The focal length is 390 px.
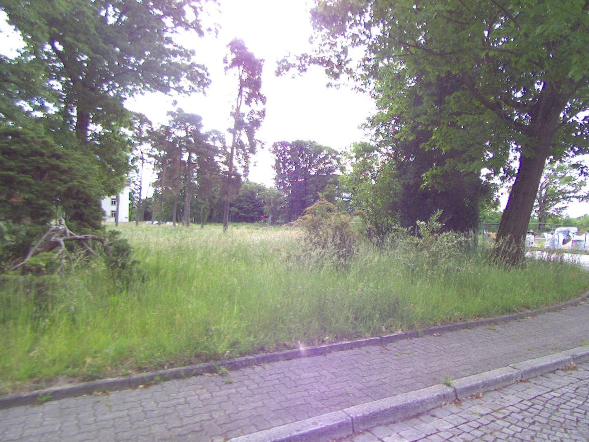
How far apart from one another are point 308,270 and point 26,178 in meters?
7.22

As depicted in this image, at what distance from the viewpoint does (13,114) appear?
12.1 m

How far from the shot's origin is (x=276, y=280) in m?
5.78

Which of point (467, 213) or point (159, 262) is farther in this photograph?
point (467, 213)

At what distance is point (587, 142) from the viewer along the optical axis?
9.38 meters

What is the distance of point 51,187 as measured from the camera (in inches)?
357

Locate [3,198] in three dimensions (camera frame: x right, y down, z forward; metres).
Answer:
(-6.60, -0.50, 8.93)

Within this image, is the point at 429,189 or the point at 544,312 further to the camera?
the point at 429,189

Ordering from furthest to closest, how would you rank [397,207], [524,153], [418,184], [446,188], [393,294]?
1. [397,207]
2. [418,184]
3. [446,188]
4. [524,153]
5. [393,294]

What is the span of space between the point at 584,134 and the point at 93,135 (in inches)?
1233

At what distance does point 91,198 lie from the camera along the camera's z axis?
1031 cm

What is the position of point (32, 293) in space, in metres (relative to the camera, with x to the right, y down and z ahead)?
(-3.19, 0.85, 4.75)

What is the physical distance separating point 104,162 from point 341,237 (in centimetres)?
2390

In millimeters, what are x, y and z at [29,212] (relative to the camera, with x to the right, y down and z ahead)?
(-6053, -179, 8978)

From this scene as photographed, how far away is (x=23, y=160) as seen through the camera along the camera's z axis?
914cm

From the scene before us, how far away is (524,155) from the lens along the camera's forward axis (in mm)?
11231

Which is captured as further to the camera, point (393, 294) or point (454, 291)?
point (454, 291)

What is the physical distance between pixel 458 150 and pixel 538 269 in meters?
5.86

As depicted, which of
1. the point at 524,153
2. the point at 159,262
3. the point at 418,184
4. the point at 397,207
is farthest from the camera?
the point at 397,207

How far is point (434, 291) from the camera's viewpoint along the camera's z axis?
6684 millimetres

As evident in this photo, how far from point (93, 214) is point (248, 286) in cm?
640

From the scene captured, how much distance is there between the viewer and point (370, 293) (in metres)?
6.12

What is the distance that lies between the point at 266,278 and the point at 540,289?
5.78 meters
